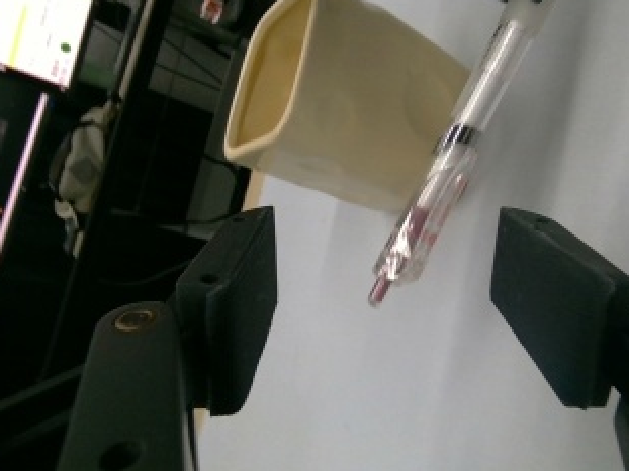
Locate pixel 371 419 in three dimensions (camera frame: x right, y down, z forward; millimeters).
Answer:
(34, 108, 255)

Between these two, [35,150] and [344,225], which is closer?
[344,225]

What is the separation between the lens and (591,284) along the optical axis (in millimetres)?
69

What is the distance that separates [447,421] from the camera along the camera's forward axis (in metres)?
0.210

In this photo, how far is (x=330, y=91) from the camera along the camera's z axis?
7.24 inches

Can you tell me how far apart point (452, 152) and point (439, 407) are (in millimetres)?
142

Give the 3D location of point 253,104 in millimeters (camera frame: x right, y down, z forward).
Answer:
(-34, -75, 256)

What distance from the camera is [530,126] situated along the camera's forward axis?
21.1 centimetres

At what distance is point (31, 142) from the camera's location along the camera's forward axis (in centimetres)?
182.4

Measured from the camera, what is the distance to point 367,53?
0.633 ft

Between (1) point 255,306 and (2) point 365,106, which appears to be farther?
(2) point 365,106

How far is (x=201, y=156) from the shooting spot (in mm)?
2077

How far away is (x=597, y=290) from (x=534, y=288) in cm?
1.6

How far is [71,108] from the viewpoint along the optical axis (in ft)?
6.317

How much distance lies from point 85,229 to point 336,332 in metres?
1.083

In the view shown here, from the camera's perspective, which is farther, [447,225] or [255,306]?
[447,225]

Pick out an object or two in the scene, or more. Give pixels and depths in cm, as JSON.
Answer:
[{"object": "cup", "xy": [334, 116], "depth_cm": 18.6}]

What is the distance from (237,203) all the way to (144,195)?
413 millimetres
